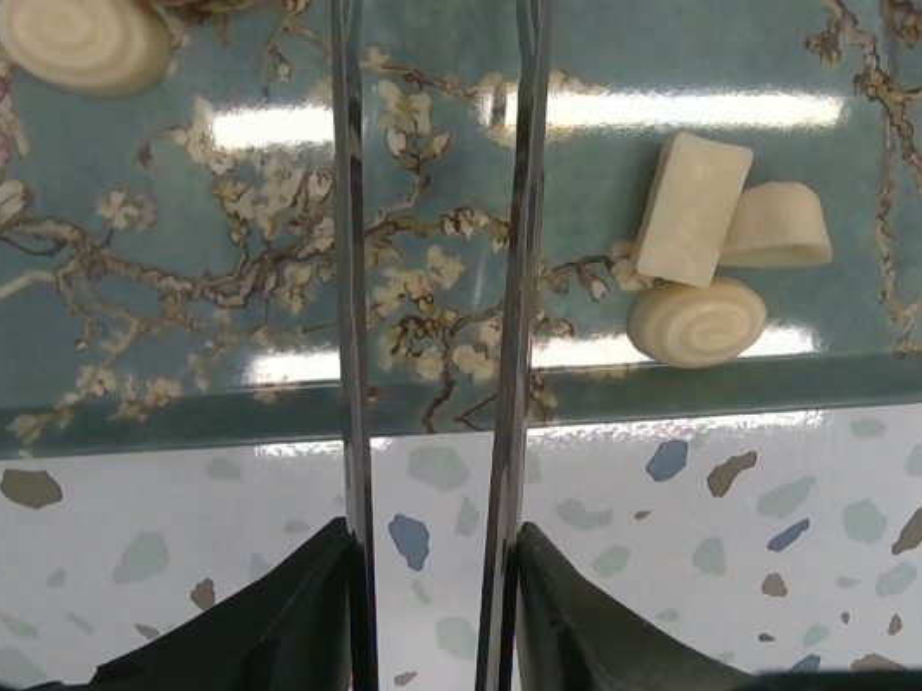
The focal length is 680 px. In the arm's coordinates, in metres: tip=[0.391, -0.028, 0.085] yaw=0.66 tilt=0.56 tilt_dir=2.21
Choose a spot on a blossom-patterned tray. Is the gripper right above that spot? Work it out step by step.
Blossom-patterned tray: at (168, 346)
Spot straight below the gripper: (440, 436)
Gap right in the image ≈ -0.079 m
Gap up in the image ≈ 0.030 m
Image right, in the arm's axes = (cos(yaw), sin(yaw)) = (cos(0.66), sin(0.66)) = (0.790, 0.613)
Image up, in the arm's axes = (-sin(yaw), cos(yaw)) = (-0.613, 0.790)
Move = gap right × image right + gap up × image up = -0.079 × (0.790, 0.613) + 0.030 × (-0.613, 0.790) = (-0.081, -0.025) m
Goal = tip + move = (0.391, -0.028) + (-0.081, -0.025) = (0.310, -0.053) m
Distance to move = √((-0.081)² + (-0.025)²) = 0.085 m
Lined up (within 0.02 m)? 0.085 ≥ 0.02, so no
